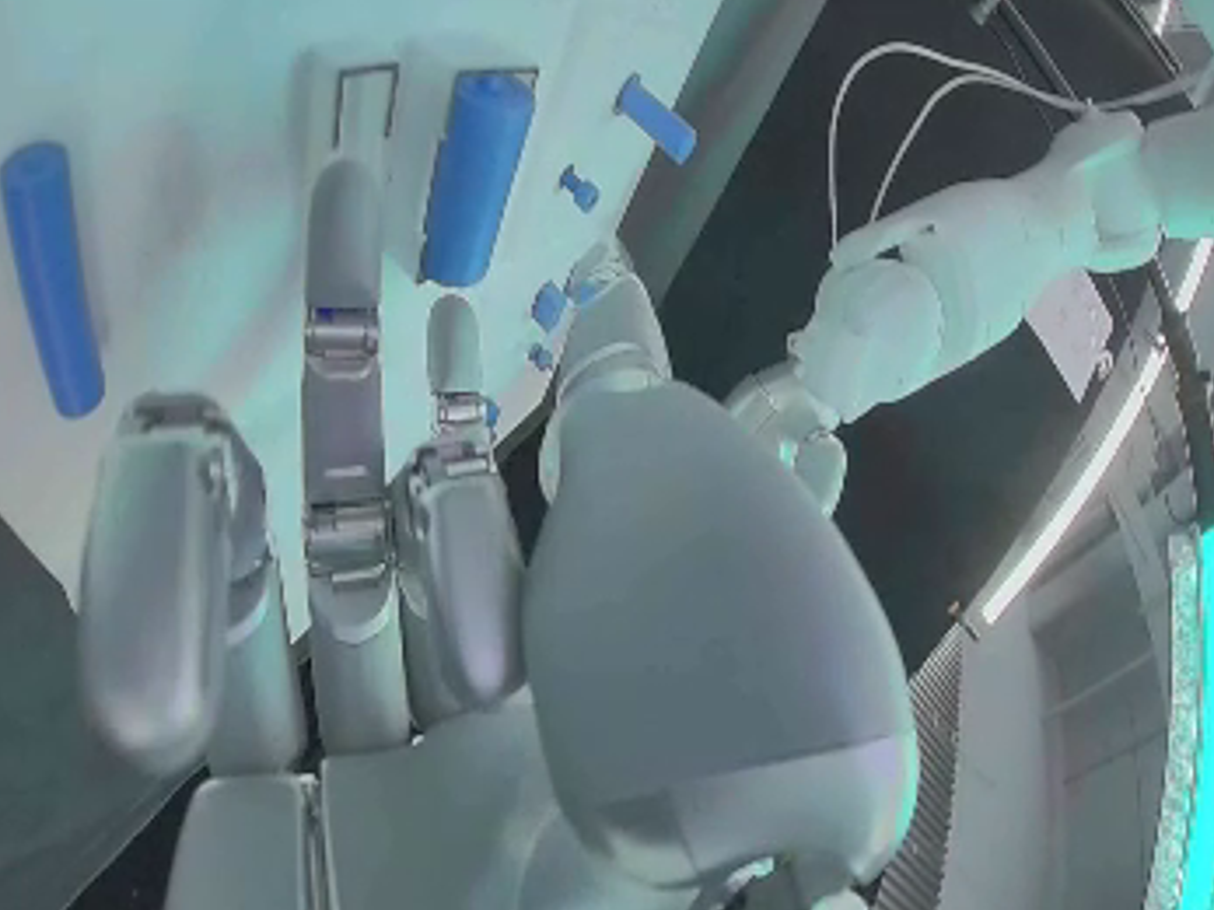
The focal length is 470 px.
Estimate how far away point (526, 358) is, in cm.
36.9
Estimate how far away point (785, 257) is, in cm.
67.7
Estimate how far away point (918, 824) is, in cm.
109.0
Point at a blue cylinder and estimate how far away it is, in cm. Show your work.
Position in the image: (470, 176)
Endpoints: (436, 165), (511, 184)
Size in the image = √((511 − 436)² + (184 − 165)²) = 77 px
Real size ≈ 2.4 cm
Depth = focal length × real size / size in the image = 470 × 2.4 / 77 = 14.6 cm
